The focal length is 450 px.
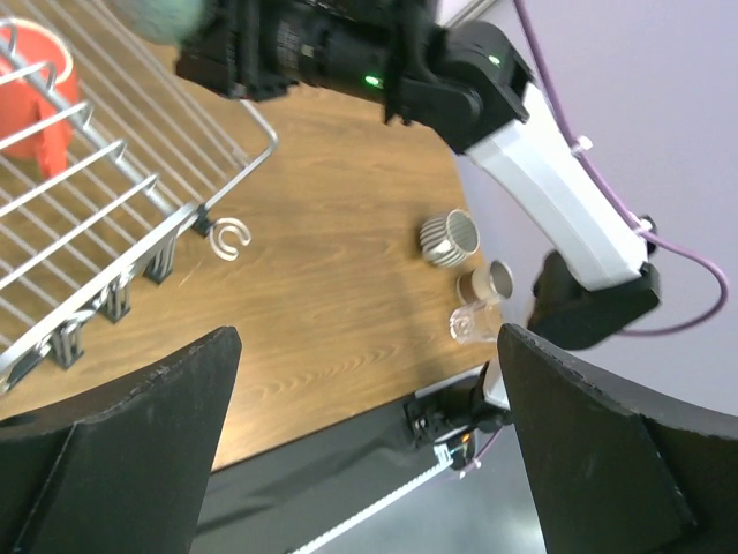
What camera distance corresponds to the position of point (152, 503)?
9.1 centimetres

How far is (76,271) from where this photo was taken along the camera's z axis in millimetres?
446

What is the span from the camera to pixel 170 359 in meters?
0.110

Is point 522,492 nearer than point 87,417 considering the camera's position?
No

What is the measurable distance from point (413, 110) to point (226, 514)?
45.7 cm

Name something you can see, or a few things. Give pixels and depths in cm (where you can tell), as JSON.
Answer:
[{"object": "red mug", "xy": [35, 92]}, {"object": "rack", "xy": [115, 231], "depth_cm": 48.0}]

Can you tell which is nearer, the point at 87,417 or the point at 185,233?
the point at 87,417

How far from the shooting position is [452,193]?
3.159 ft

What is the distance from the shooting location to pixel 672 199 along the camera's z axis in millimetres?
766

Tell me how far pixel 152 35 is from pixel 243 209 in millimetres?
266

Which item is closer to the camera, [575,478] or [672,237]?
[575,478]

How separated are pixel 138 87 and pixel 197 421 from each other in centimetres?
57.7

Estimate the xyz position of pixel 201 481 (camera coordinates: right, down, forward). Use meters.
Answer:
(-0.045, 0.053, 0.117)

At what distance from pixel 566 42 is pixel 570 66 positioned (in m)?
0.048

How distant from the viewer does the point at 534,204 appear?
1.256 feet

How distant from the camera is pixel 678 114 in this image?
2.452 ft

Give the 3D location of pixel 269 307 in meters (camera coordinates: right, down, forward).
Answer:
(-0.138, 0.036, 0.599)

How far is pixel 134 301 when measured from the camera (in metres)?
0.492
